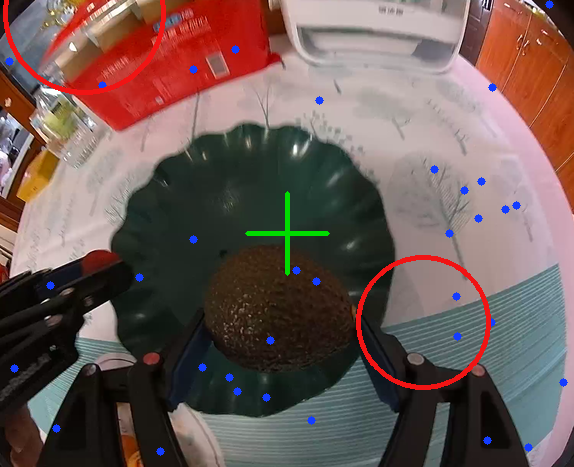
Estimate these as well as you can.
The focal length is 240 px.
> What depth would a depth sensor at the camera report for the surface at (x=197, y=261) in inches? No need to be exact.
7 inches.
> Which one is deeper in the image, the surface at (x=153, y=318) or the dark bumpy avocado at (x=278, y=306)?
The surface at (x=153, y=318) is further.
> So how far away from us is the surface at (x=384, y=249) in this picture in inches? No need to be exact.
I'd say 6 inches.
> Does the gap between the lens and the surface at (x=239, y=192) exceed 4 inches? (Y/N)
Y
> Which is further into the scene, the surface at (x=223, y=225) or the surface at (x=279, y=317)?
The surface at (x=223, y=225) is further.
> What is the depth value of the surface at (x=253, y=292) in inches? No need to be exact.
Estimated at 3 inches.
